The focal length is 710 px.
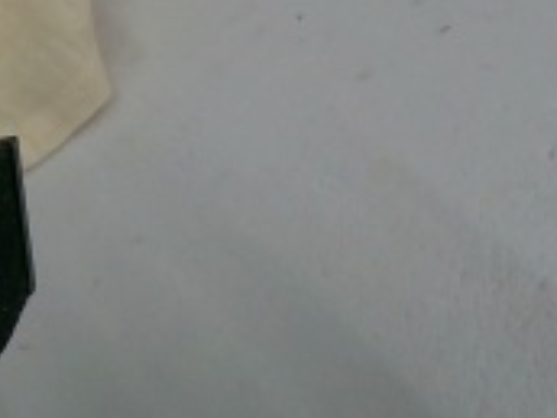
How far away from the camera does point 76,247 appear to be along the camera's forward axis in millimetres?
167

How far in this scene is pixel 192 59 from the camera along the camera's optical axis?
20.4 centimetres

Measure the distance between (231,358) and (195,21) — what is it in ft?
0.363

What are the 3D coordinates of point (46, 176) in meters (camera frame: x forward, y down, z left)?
(0.179, -0.008, 0.060)

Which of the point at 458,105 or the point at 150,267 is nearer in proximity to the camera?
the point at 150,267

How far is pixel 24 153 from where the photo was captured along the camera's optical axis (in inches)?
7.20

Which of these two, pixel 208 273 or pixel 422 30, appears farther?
pixel 422 30

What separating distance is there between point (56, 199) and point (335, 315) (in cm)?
7.5

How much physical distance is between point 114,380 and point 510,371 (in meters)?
0.081

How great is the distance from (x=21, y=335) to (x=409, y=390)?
8.3cm

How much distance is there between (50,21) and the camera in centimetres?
18.5

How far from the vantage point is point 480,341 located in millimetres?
153

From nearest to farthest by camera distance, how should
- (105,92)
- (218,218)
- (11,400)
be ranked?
(11,400) → (218,218) → (105,92)

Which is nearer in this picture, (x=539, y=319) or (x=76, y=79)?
(x=539, y=319)

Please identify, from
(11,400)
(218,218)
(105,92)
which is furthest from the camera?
(105,92)

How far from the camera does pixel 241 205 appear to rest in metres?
0.174

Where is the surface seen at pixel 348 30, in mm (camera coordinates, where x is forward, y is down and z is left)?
(211, -54, -21)

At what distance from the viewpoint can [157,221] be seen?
17.1 cm

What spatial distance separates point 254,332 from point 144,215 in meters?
0.041

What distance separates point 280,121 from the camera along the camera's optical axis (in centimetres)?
19.0

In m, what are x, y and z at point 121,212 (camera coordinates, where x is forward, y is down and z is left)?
(0.173, 0.001, 0.039)

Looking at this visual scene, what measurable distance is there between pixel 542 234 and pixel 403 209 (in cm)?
3.2

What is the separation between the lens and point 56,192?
0.578ft
